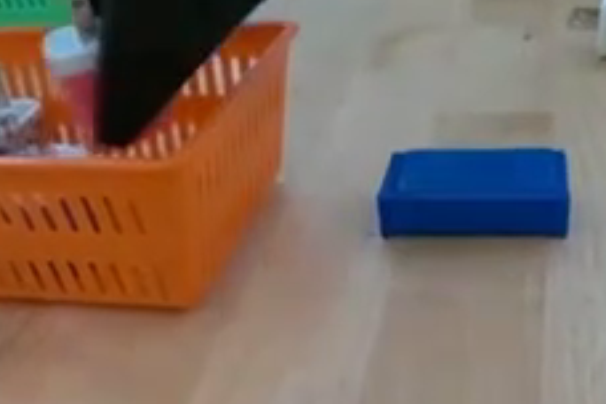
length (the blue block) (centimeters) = 6.1
